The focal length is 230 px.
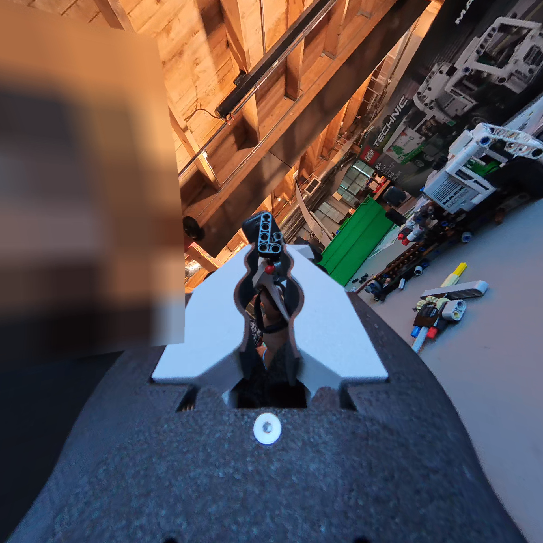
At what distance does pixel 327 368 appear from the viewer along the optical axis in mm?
65

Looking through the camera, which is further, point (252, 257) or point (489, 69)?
point (489, 69)

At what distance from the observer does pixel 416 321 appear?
0.180 m

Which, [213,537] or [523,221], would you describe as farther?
[523,221]

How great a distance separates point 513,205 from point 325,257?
0.422m

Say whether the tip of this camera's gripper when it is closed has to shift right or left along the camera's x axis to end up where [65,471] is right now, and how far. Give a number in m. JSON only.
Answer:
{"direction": "left", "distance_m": 0.042}

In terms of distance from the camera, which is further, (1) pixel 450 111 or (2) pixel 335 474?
(1) pixel 450 111

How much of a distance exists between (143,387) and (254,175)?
490.7 centimetres

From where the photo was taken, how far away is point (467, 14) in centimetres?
32.4

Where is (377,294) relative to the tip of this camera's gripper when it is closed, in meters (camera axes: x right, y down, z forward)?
(0.147, 0.047, 0.162)

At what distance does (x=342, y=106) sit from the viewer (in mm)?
4753

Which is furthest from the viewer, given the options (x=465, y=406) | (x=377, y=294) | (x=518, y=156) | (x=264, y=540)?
(x=377, y=294)

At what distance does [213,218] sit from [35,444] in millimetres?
4573

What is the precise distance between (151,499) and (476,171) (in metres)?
0.270

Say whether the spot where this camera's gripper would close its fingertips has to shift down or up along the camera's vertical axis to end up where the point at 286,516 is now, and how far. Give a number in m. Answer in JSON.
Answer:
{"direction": "down", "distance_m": 0.057}

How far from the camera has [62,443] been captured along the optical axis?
16.8 cm

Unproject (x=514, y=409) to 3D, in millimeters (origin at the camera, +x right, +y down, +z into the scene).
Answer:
(101, 57, 94)

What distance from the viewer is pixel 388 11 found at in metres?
4.706

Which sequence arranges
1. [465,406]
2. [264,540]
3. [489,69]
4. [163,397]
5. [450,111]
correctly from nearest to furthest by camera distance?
[264,540]
[163,397]
[465,406]
[489,69]
[450,111]

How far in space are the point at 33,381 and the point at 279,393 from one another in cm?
21.6

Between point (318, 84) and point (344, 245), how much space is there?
5.535 m

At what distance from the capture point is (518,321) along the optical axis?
0.119 meters

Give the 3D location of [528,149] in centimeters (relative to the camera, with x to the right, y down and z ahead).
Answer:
(18.3, -8.7, 16.2)

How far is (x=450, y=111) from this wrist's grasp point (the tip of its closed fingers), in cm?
50.2

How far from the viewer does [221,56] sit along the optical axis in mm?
2936

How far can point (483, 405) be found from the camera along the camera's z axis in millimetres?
106

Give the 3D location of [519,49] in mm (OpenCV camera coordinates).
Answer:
(345, -309, 317)
